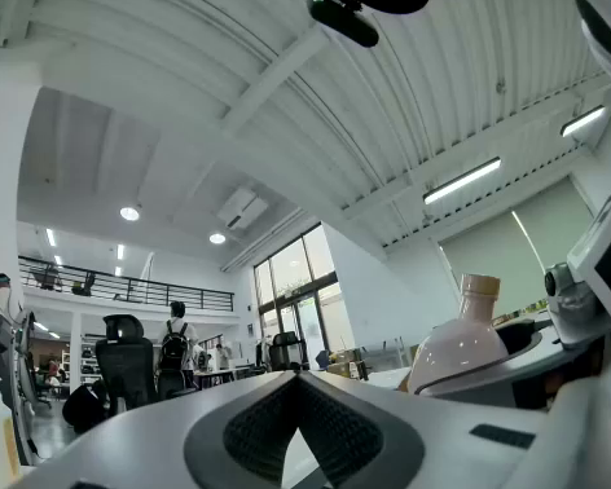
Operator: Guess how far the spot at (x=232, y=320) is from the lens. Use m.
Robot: 6.61 m
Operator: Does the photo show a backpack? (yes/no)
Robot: yes
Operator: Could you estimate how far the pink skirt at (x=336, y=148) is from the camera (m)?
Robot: I don't see any pink skirt in this image.
